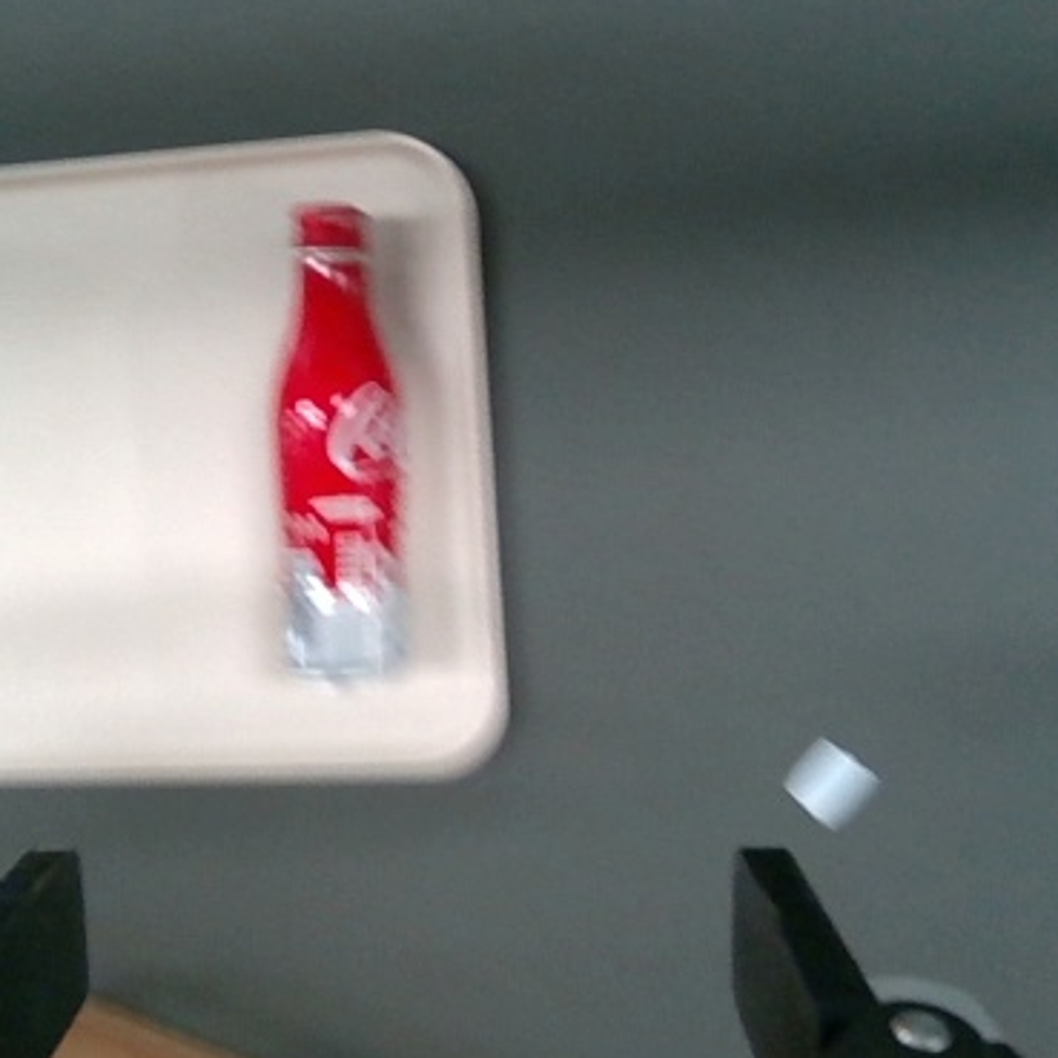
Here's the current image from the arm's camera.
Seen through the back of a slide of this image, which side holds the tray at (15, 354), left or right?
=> right
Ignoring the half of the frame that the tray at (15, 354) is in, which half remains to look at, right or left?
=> right
